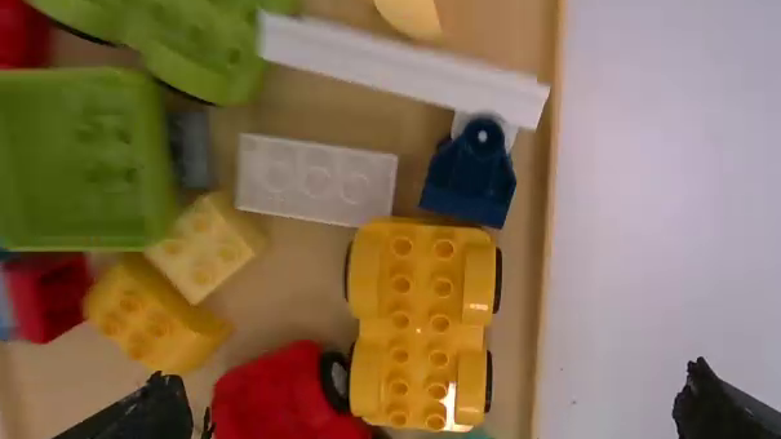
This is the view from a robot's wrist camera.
tool-frame move to the dark blue block at column 471, row 180 = Right: 1.7 centimetres, up: 0.5 centimetres and forward: 10.2 centimetres
range to the black wheel at column 333, row 363 = 22.8 centimetres
fingertip-to-small yellow block at column 213, row 240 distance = 15.1 centimetres
the black wheel at column 333, row 363 side relative to gripper (left/right) = Left
